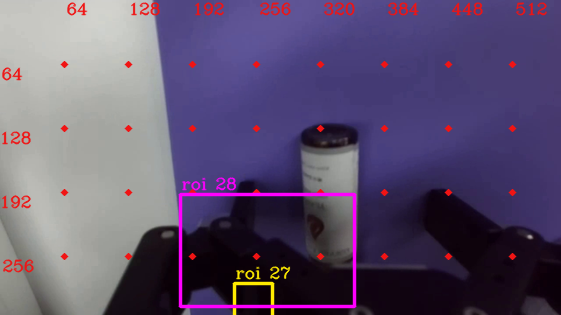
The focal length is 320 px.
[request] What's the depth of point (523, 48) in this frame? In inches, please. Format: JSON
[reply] {"estimate_in": 5.1}
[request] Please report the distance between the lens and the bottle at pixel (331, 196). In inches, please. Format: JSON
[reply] {"estimate_in": 5.2}
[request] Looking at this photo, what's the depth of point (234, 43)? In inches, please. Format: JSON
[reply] {"estimate_in": 5.3}
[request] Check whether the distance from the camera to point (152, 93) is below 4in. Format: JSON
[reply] {"estimate": false}
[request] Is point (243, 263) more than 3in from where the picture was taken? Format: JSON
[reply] {"estimate": true}
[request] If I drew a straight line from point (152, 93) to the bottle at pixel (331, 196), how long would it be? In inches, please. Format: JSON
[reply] {"estimate_in": 3.6}
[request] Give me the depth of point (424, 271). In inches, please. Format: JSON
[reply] {"estimate_in": 3.8}
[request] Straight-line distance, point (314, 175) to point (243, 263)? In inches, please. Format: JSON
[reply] {"estimate_in": 2.0}
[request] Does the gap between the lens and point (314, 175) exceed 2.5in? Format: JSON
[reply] {"estimate": true}
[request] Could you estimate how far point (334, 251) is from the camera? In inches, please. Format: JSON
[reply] {"estimate_in": 5.7}
